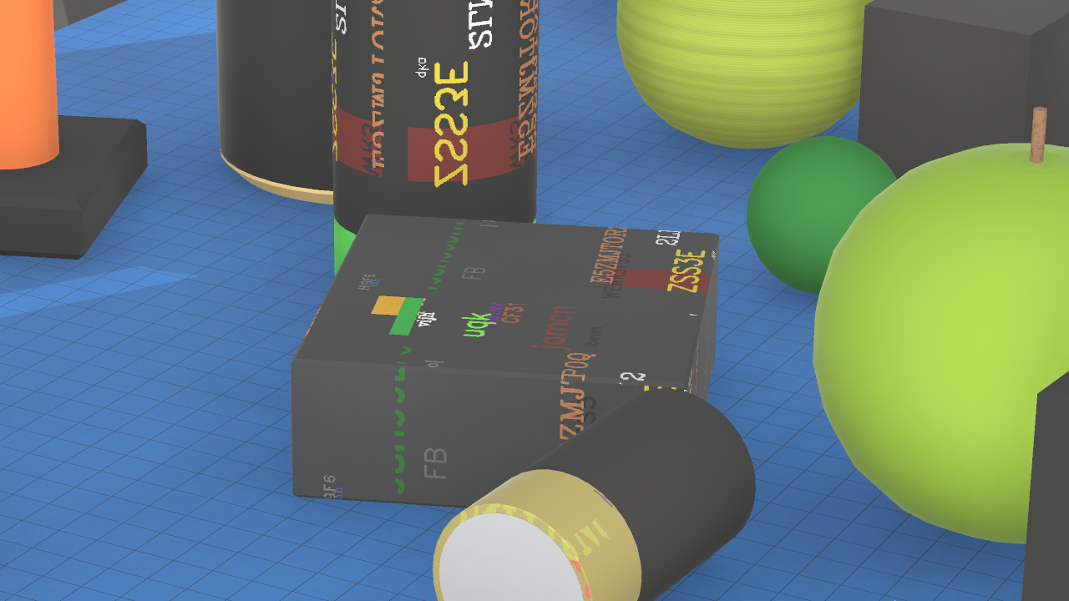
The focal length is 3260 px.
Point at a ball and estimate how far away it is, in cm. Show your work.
Pixel: (811, 204)
Opposite edges: (766, 266), (851, 141)
Size in the image = √((851 − 766)² + (266 − 141)²) = 151 px
Physical size ≈ 3.4 cm
Depth = focal length × physical size / size in the image = 3260 × 3.4 / 151 = 73.4 cm
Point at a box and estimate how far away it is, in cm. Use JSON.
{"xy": [488, 350], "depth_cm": 63.6}
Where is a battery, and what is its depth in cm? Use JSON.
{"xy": [606, 510], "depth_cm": 57.0}
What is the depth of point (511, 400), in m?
0.628
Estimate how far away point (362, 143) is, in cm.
72.6
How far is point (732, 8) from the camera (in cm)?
80.3
